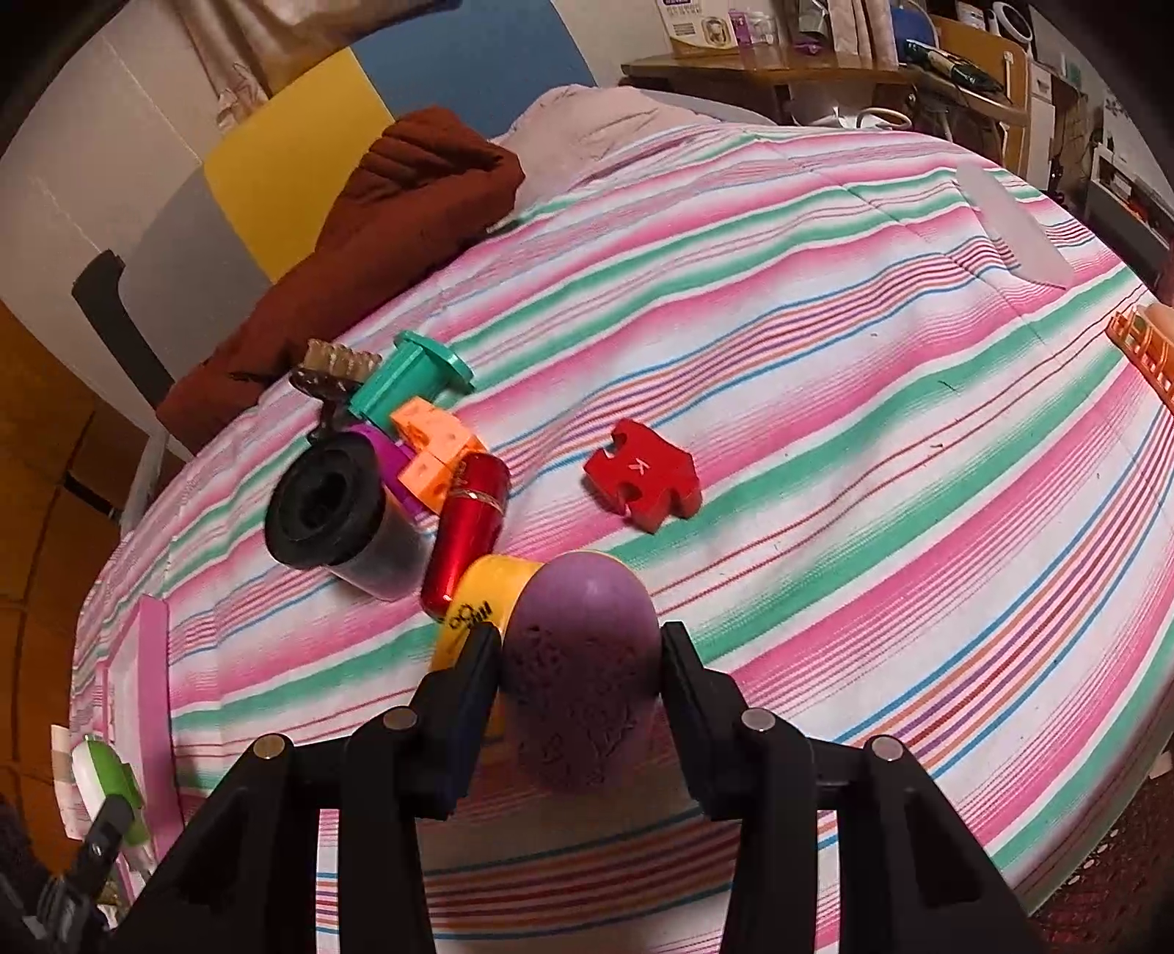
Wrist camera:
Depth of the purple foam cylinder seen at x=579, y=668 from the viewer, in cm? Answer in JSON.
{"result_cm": 10.1}
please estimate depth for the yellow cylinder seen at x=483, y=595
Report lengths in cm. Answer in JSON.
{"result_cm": 14.9}
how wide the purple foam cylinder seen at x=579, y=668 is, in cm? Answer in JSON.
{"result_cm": 3.9}
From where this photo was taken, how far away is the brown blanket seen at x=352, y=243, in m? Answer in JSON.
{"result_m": 0.311}
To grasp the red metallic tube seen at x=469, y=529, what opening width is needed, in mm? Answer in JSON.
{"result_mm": 25}
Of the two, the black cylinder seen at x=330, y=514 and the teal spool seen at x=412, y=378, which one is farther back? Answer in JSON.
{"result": "teal spool"}
